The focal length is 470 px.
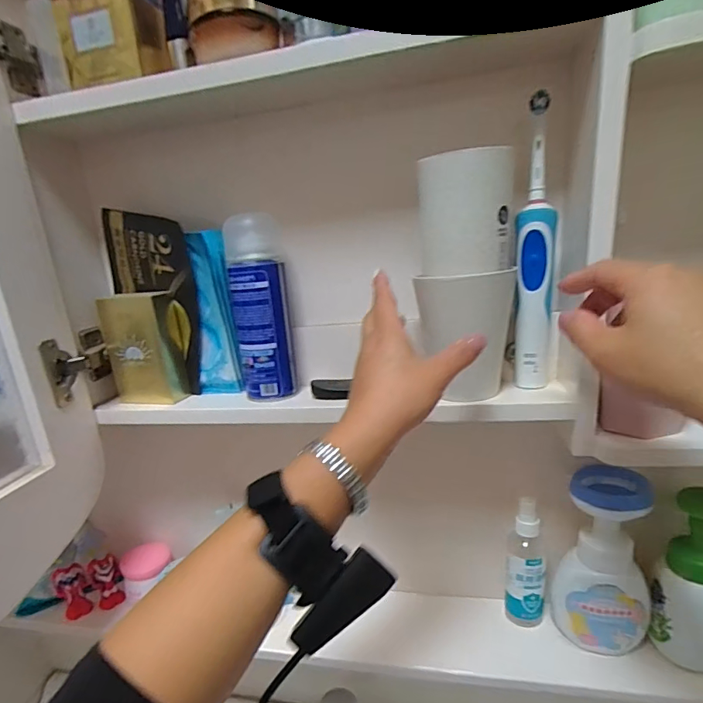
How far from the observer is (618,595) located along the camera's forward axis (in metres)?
0.414

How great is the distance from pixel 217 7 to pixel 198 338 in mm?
263

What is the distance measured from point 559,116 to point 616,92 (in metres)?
0.091

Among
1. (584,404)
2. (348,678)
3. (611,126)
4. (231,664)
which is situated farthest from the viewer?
(348,678)

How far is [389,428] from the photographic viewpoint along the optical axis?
284 millimetres

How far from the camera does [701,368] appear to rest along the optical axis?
0.724 ft

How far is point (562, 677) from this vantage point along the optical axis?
444 millimetres

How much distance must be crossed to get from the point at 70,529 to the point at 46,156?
33.7cm

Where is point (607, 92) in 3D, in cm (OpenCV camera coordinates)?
(15.7, -15.7, 32.0)

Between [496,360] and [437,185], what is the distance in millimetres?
145

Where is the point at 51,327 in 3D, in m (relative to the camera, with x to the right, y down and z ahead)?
(-0.268, -0.020, 0.409)

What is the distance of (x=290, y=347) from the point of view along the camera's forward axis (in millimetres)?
439

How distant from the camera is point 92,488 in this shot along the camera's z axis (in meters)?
0.439

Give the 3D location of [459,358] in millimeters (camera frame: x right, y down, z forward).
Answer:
(71, 6, 316)

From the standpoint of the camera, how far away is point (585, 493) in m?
0.422

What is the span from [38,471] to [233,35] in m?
0.389

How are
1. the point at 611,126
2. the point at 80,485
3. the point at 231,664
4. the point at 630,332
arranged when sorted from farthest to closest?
1. the point at 80,485
2. the point at 611,126
3. the point at 630,332
4. the point at 231,664

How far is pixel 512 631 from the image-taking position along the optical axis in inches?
18.62

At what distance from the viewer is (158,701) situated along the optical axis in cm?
19.8

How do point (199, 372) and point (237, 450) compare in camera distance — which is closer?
point (199, 372)

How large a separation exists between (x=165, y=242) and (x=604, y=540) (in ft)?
1.590

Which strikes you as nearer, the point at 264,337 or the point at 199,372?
the point at 264,337

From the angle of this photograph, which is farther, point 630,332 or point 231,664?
point 630,332
